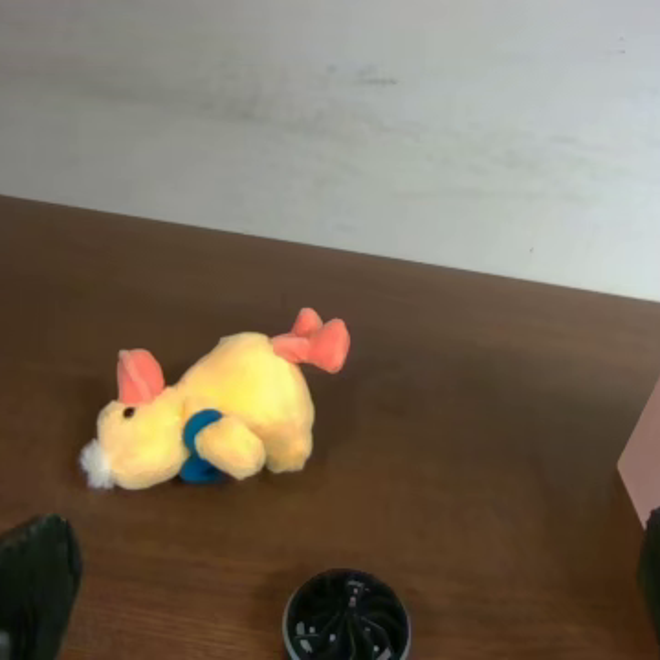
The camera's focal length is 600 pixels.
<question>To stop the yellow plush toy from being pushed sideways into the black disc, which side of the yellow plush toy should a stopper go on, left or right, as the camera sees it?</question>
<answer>right</answer>
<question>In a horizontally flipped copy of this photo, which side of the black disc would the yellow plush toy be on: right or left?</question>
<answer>right</answer>
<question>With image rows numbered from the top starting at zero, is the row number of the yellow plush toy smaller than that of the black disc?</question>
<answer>yes</answer>
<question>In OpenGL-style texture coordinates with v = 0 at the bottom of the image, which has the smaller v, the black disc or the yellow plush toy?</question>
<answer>the black disc</answer>
